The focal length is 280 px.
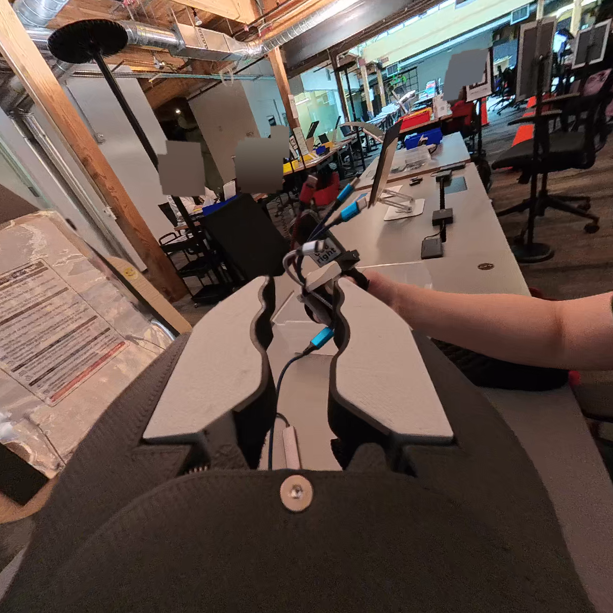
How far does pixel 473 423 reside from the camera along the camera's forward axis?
66 mm

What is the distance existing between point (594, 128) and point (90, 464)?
2.40 m

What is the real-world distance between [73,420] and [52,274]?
216 mm

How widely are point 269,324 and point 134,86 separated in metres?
6.78

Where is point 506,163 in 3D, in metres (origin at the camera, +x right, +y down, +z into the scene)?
(1.340, -0.960, 1.844)

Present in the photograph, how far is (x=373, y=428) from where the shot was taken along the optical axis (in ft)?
0.22

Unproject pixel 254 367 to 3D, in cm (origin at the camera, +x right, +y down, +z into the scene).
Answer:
(-1.5, 1.8, 8.0)

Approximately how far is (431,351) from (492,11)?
765.4 cm

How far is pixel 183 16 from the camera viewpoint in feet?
13.56

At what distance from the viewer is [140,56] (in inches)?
170.79

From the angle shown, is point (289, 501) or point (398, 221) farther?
point (398, 221)

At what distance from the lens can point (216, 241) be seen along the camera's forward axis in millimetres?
1079

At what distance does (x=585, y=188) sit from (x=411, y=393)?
3446mm

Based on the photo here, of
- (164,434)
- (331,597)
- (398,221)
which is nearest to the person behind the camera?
(331,597)

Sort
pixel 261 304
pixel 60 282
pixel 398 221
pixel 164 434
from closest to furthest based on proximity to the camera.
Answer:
pixel 164 434
pixel 261 304
pixel 60 282
pixel 398 221

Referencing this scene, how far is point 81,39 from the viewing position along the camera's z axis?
1.42 metres

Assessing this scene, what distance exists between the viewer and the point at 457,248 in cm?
86.7

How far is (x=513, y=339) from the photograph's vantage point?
35.3 cm

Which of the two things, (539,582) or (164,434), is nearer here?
(539,582)

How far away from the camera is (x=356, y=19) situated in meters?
4.76

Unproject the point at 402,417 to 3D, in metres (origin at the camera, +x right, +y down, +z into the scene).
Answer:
(0.023, 0.027, 0.067)

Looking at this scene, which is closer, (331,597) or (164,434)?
(331,597)

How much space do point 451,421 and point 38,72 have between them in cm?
351.5
